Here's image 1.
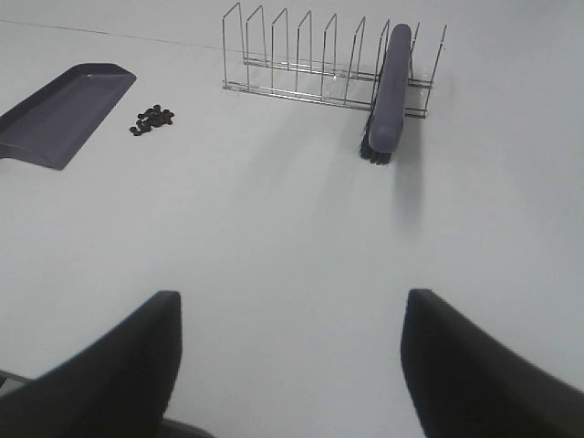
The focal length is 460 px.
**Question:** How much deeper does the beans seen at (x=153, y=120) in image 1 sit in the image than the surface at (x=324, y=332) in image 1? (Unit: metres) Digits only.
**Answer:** 0.212

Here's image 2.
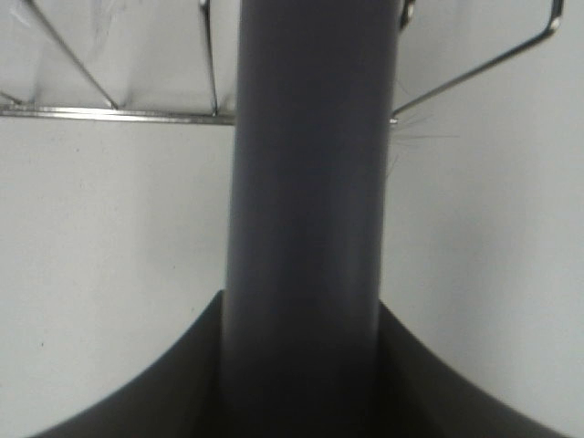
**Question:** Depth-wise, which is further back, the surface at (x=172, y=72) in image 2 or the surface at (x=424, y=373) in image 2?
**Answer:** surface at (x=172, y=72) in image 2

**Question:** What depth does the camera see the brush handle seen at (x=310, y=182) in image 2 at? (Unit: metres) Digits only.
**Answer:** 0.084

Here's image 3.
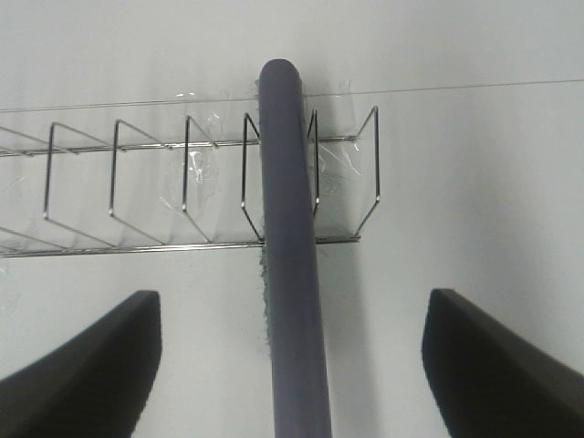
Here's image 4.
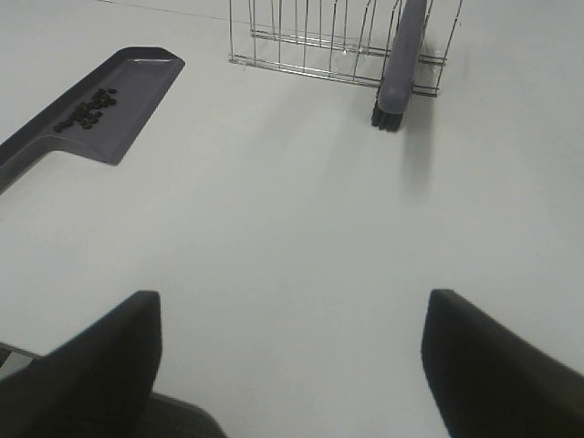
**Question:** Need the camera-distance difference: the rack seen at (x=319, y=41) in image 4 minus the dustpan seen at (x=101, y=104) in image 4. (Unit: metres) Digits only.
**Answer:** 0.123

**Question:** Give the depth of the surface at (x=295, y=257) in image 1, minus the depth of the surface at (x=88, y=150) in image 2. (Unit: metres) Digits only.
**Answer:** 0.270

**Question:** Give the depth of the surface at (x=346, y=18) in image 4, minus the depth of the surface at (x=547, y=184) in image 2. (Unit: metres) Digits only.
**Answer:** 0.528

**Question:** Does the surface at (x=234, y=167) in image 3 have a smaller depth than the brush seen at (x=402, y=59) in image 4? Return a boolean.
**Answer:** True

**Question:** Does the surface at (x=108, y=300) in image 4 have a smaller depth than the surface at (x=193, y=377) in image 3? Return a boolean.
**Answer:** False

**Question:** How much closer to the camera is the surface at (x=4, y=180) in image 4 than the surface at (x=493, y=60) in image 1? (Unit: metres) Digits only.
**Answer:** 0.251

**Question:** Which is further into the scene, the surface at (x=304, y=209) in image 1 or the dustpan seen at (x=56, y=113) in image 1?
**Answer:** dustpan seen at (x=56, y=113) in image 1

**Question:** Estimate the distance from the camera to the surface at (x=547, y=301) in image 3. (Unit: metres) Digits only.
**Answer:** 0.343

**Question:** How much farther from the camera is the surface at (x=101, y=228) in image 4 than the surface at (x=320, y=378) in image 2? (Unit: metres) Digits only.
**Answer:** 0.369

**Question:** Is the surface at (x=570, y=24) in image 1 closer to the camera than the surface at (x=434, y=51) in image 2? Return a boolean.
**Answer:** False

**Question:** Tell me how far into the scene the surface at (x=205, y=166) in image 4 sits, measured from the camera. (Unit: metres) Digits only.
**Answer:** 0.513

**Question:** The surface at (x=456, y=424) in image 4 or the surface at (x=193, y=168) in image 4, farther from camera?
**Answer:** surface at (x=193, y=168) in image 4

